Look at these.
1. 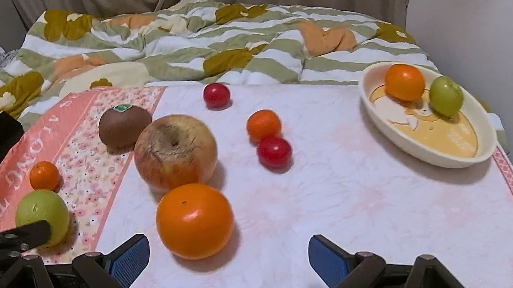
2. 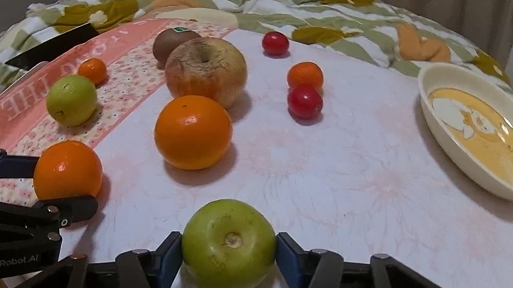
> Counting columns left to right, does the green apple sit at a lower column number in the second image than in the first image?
yes
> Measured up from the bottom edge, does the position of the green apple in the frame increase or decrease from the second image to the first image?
increase
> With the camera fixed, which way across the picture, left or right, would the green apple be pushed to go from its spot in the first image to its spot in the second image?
left
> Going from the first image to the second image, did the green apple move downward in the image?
yes
